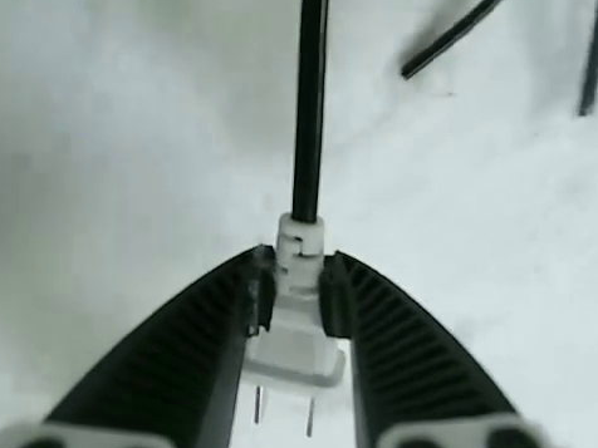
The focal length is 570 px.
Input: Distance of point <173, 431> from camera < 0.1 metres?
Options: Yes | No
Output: Yes
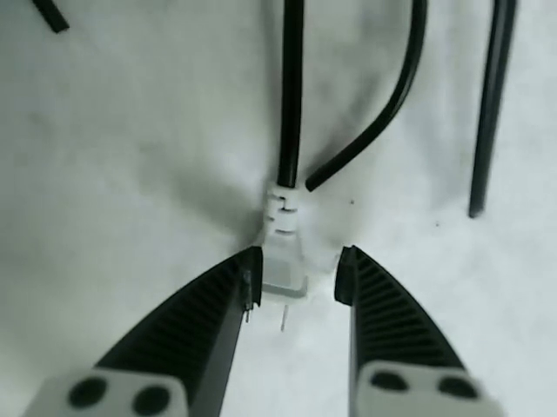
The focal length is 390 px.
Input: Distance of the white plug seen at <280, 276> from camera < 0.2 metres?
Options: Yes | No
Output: Yes
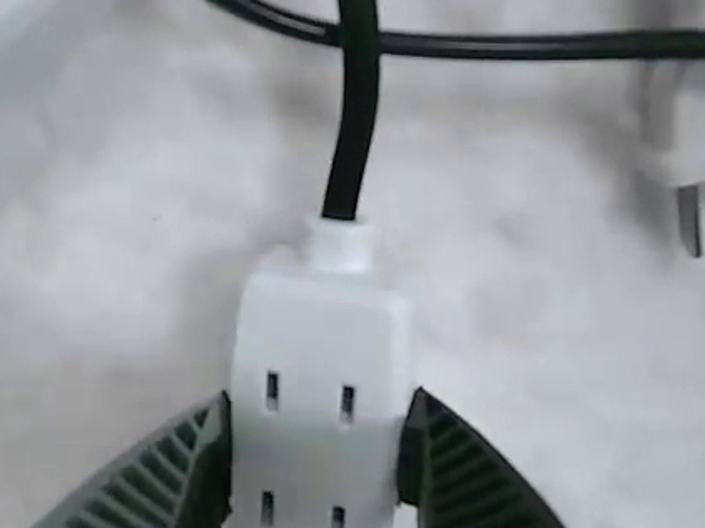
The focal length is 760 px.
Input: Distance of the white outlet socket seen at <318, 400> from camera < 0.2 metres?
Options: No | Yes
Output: Yes
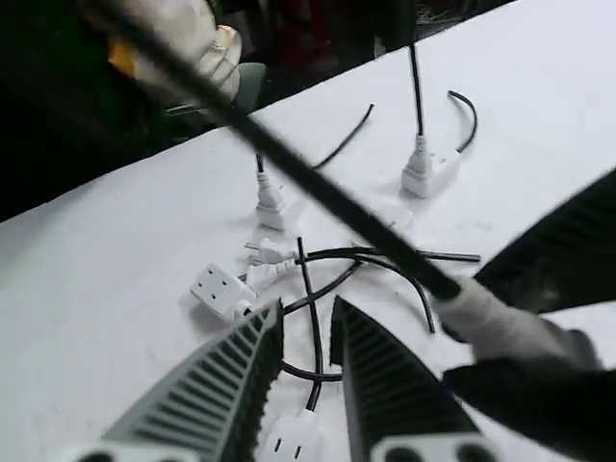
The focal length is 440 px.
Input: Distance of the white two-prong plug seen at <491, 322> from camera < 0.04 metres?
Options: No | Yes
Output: No
